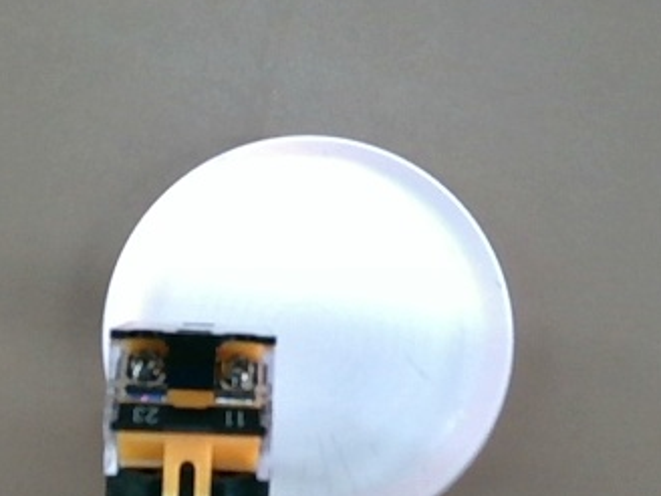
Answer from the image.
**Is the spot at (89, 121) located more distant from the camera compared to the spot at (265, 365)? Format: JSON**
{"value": true}

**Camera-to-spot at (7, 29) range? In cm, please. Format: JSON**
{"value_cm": 35.2}

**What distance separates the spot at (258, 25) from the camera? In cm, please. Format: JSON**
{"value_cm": 35.8}

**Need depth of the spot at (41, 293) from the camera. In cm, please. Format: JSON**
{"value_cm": 36.3}

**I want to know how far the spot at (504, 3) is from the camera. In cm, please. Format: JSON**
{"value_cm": 36.2}

